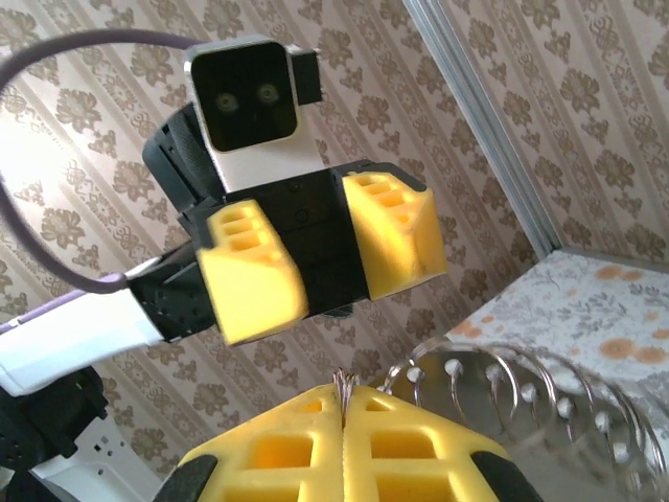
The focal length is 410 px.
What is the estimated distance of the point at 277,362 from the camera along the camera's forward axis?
0.800 meters

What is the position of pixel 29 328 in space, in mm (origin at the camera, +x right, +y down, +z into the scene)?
(-248, 63, 325)

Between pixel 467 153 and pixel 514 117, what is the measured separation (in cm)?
10.8

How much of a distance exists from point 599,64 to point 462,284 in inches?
18.29

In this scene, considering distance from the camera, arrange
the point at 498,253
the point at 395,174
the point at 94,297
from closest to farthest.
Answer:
the point at 395,174
the point at 94,297
the point at 498,253

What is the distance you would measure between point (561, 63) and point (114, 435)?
0.754 meters

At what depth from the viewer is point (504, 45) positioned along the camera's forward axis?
658 millimetres

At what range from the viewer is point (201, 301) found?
0.276 m

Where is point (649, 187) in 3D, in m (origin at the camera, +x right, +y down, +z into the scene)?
(0.454, -0.092, 0.587)

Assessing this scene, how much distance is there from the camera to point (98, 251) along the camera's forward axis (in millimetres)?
701

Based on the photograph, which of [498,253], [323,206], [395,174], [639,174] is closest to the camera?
[395,174]

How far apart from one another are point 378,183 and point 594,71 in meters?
0.549

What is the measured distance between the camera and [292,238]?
0.639ft

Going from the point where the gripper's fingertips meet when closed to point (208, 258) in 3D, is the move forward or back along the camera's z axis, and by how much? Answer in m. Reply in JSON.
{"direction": "forward", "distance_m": 0.037}

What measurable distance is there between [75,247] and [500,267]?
82.0 cm

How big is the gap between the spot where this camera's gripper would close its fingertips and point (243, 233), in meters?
0.074

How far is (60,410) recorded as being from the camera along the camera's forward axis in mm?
385

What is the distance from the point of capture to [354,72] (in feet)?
2.452

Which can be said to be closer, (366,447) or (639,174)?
(366,447)

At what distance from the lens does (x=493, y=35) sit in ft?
2.178

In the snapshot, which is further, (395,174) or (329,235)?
(329,235)

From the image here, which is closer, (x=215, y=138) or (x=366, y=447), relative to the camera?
(x=366, y=447)

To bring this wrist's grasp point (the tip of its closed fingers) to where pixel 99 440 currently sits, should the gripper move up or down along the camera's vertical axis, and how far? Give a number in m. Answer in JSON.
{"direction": "down", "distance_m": 0.162}

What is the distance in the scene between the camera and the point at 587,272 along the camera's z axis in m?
0.707

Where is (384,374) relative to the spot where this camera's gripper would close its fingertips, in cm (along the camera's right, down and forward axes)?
(9.4, 21.9, 74.3)

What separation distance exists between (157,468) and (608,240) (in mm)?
949

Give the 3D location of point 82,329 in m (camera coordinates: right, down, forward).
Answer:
(-0.198, 0.061, 0.312)
